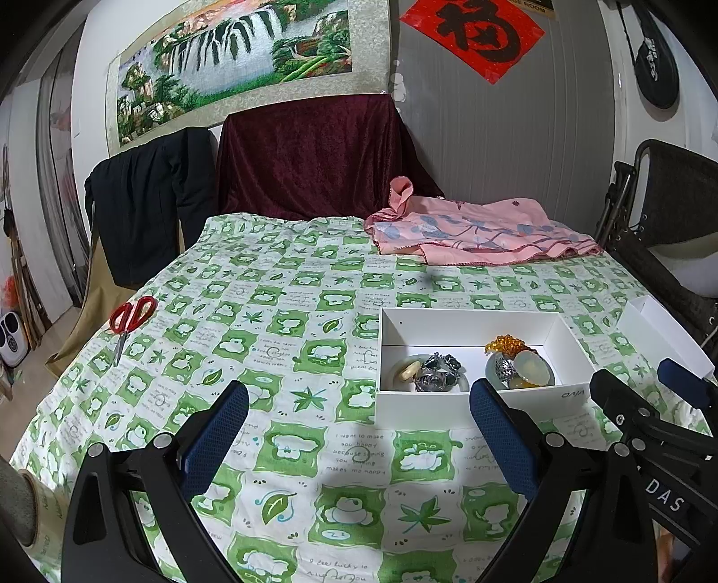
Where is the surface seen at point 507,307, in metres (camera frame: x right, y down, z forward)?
(0.183, 0.002, 0.310)

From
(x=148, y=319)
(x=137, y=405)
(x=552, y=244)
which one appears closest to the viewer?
(x=137, y=405)

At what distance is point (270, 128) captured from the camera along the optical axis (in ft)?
1.63

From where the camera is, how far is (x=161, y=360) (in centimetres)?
23.7

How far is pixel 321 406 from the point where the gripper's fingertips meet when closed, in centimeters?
9.2

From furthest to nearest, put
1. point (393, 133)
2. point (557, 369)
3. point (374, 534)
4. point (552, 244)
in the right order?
1. point (393, 133)
2. point (552, 244)
3. point (557, 369)
4. point (374, 534)

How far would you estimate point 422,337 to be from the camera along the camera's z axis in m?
0.25

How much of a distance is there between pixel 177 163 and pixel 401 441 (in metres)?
0.87

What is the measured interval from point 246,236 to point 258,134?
0.24 metres

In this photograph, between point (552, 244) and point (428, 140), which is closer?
point (552, 244)

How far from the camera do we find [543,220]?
2.009 feet

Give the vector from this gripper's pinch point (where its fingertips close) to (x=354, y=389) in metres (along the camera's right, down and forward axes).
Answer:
(-0.005, 0.034, 0.089)

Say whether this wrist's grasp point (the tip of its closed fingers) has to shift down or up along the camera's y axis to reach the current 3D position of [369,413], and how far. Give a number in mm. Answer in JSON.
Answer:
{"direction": "down", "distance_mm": 47}

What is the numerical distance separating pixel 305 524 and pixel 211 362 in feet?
0.59

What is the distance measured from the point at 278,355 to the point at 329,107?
507 millimetres

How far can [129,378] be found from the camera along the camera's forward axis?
0.21 metres

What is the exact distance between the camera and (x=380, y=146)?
0.50 metres

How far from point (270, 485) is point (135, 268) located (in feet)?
2.88

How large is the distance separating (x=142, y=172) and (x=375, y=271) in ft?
2.62

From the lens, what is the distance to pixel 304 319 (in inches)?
11.70

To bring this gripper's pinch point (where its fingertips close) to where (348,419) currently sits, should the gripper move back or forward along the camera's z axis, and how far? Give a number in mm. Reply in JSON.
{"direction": "forward", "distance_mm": 64}

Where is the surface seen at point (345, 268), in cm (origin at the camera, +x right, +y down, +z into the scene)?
(-2.2, -5.3, 39.2)

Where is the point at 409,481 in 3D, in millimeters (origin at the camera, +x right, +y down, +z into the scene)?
(32, 115, 152)

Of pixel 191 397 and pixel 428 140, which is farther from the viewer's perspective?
pixel 428 140

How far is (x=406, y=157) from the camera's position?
24.94 inches

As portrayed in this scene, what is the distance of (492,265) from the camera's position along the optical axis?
394 millimetres

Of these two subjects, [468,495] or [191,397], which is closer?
[468,495]
